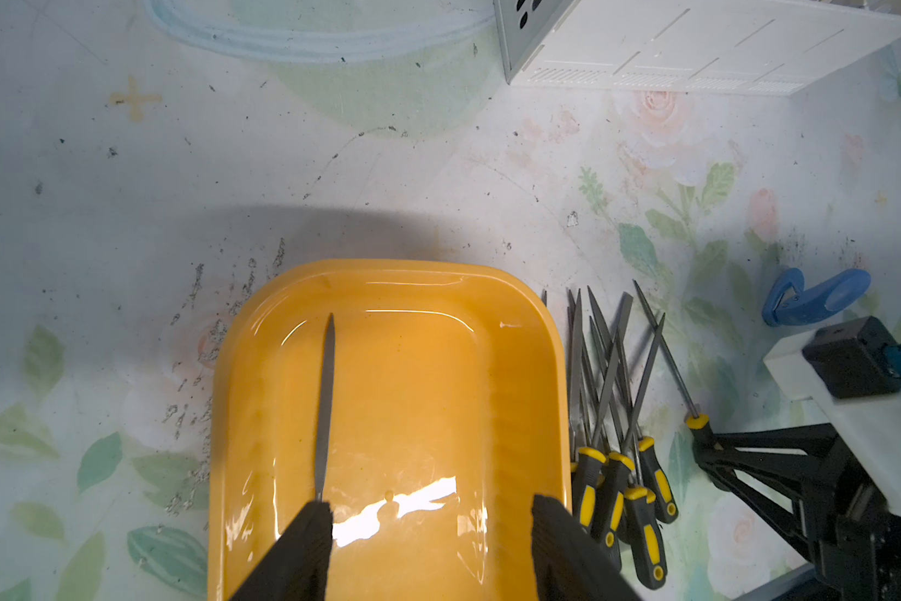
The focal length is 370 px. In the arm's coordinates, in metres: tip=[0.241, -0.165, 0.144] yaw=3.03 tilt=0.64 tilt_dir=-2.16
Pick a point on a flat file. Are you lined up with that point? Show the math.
Flat file: pixel (326, 400)
Spot straight below the gripper: (357, 407)
Error right in the image ≈ -0.019 m
Error up in the image ≈ 0.005 m
Image right, in the arm's axes = (cos(yaw), sin(yaw)) = (cos(3.03), sin(3.03)) = (-0.994, 0.111)
Image up, in the arm's axes = (-sin(yaw), cos(yaw)) = (-0.111, -0.994)
Move = error right × image right + error up × image up = -0.019 × (-0.994, 0.111) + 0.005 × (-0.111, -0.994) = (0.018, -0.007) m
Goal = tip + move = (0.241, -0.165) + (0.018, -0.007) = (0.259, -0.172) m
Length of the move = √(0.018² + (-0.007)²) = 0.019 m
Lined up (within 0.02 m)? 0.019 < 0.02, so yes
